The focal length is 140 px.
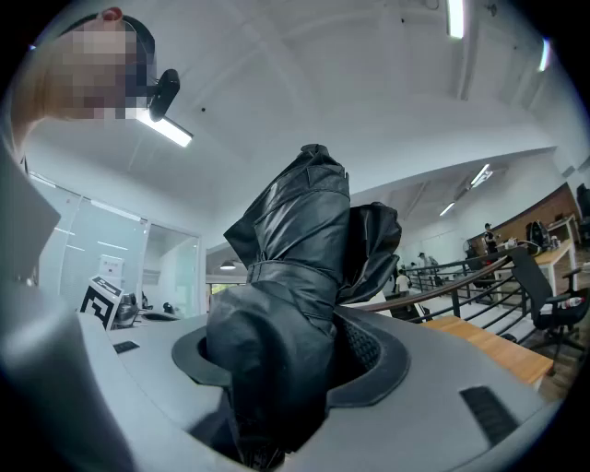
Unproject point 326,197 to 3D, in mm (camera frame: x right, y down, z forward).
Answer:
(25, -29, 106)

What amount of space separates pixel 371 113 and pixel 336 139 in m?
0.832

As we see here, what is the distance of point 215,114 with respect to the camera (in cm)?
142.8

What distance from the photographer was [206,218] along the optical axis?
2643 millimetres

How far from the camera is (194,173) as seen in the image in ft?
7.300

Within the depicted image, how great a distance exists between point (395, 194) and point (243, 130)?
4.682 metres

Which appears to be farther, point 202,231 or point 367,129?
point 202,231

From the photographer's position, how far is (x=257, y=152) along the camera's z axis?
218.7 centimetres

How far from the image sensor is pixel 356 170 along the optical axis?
5.195 ft

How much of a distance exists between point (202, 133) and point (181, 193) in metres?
1.295

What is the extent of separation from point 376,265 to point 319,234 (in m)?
0.057

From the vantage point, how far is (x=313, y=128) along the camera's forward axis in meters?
1.935

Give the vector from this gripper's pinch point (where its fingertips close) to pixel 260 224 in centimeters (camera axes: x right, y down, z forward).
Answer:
(-2.1, -6.1, 0.4)

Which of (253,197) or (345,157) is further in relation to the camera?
(253,197)

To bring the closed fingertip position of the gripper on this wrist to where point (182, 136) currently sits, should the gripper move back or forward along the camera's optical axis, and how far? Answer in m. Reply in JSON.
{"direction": "forward", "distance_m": 0.909}

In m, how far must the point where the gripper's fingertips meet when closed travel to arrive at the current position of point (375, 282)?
0.076

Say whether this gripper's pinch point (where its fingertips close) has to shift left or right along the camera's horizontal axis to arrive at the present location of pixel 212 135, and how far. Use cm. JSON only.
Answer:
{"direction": "left", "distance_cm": 125.3}

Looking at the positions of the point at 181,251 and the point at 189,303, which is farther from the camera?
the point at 181,251

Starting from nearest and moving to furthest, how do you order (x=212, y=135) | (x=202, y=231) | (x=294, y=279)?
(x=294, y=279) → (x=212, y=135) → (x=202, y=231)

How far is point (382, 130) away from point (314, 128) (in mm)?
1047

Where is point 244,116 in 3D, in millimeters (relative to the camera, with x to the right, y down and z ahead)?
(-710, -1678, 1572)

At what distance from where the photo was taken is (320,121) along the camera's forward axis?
71.54 inches

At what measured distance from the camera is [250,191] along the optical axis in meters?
2.354

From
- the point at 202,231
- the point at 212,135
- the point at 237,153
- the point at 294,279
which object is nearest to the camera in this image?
the point at 294,279

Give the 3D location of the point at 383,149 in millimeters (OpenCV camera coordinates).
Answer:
(1166, -1122, 1499)

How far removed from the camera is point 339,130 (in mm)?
1923

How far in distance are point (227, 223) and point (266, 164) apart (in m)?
1.281
